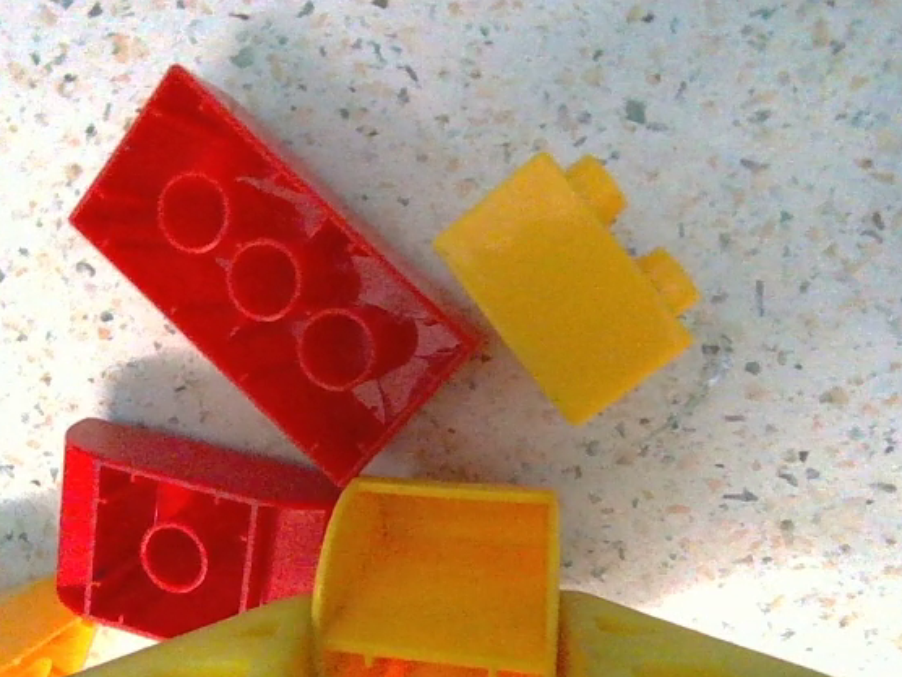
Prompt: Hooking the red lego at (252, 263) and towing it leftward across the picture would take it which way, away from the centre or toward the centre?
Response: away from the centre

Prompt: Measuring how far the red lego at (252, 263) is from the yellow lego at (583, 312), with the tape's end hooked on the yellow lego at (583, 312), which way does the tape run across the photo: right or left?
Response: left

